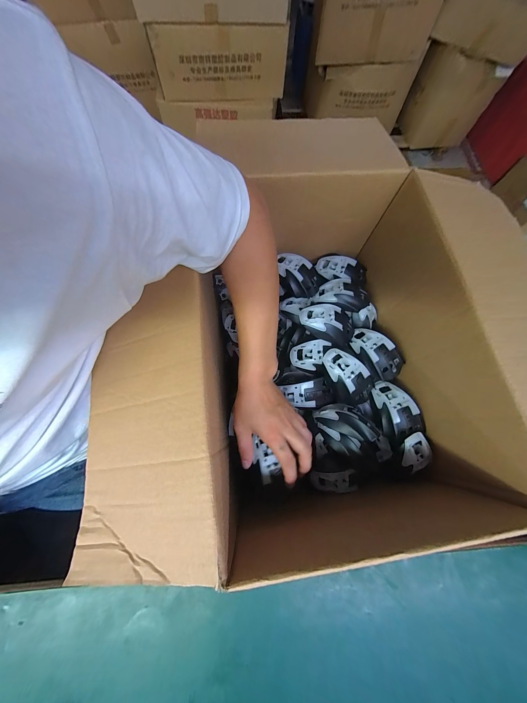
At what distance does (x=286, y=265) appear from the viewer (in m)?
0.489

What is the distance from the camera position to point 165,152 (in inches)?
7.10

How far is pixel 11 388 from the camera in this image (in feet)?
0.616

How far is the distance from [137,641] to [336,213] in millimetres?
660

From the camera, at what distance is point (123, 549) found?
0.255 meters

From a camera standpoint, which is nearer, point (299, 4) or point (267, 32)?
point (267, 32)

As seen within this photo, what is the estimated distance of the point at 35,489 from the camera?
349 millimetres

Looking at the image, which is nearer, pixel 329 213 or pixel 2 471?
pixel 2 471

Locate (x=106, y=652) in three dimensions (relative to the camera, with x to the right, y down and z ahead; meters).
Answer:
(-0.164, 0.313, 0.249)

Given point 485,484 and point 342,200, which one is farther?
point 342,200

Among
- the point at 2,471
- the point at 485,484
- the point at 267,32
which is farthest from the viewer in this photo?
the point at 267,32

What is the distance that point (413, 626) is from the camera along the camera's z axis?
0.269 m

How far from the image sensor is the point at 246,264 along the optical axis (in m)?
0.295

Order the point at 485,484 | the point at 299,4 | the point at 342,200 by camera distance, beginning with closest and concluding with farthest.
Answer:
the point at 485,484 < the point at 342,200 < the point at 299,4

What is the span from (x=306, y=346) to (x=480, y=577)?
379 millimetres

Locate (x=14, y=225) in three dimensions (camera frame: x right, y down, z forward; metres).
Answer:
(-0.130, -0.066, 0.124)

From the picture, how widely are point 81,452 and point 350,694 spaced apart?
0.439 m

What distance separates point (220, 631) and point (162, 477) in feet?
0.582

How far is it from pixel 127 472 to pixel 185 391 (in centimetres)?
11.5

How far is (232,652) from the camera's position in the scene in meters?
0.250

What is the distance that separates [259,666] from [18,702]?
0.239m

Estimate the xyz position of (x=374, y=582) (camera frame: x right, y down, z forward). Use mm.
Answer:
(130, 269, 279)

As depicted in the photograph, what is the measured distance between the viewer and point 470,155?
4.530 ft
